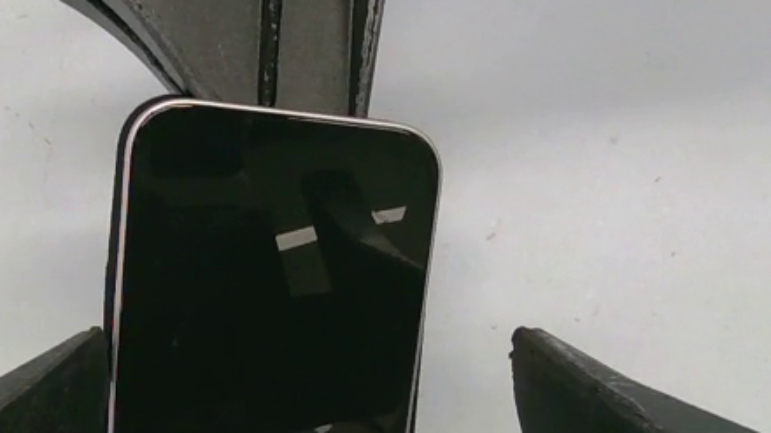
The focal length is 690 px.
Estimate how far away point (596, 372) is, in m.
0.111
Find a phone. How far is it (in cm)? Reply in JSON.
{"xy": [270, 242], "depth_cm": 15.2}
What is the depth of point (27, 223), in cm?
38.8
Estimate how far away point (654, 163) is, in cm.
27.9
